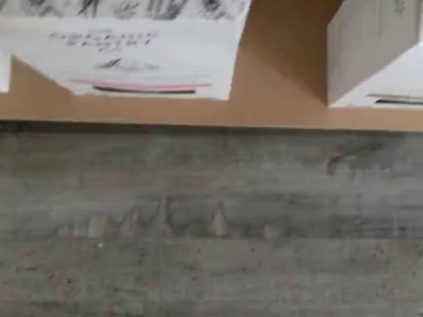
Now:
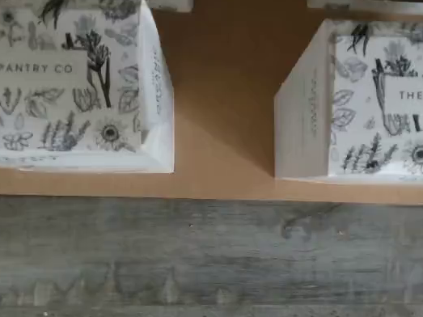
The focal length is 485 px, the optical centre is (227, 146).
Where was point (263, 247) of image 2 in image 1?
[309, 183]
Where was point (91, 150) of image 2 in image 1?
[193, 19]
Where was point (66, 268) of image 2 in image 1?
[119, 201]
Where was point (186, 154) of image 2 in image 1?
[240, 84]
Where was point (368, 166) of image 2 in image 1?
out of view
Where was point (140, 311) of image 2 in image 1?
[190, 243]
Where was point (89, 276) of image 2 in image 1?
[141, 209]
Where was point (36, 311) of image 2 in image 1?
[91, 243]
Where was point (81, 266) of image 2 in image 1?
[133, 200]
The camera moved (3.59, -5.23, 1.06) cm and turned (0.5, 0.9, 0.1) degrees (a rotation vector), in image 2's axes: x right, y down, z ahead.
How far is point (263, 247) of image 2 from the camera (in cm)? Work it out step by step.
Match in image 1: (309, 183)
Lens distortion: small
Without the rotation = (309, 183) rotated by (-0.5, -0.9, -0.1) degrees = (301, 187)
Disparity in y = 187 − 247 = -60 px
Pixels from centre = 187 − 146 = 41 px
Depth = (focal length × move down − pixels from centre × move ahead) ÷ disparity = (485 × (-5.23) − 41 × 1.06) ÷ (-60) = (-2536.55 − 43.46) ÷ (-60) = -2580.01 ÷ (-60) = 43.0 cm
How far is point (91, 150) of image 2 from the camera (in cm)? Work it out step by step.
Match in image 1: (193, 19)
Lens distortion: small
Without the rotation = (193, 19) rotated by (-0.5, -0.9, -0.1) degrees = (185, 23)
Disparity in y = 23 − 150 = -127 px
Pixels from centre = 23 − 146 = -123 px
Depth = (focal length × move down − pixels from centre × move ahead) ÷ disparity = (485 × (-5.23) − (-123) × 1.06) ÷ (-127) = (-2536.55 − (-130.38)) ÷ (-127) = -2406.17 ÷ (-127) = 18.9 cm
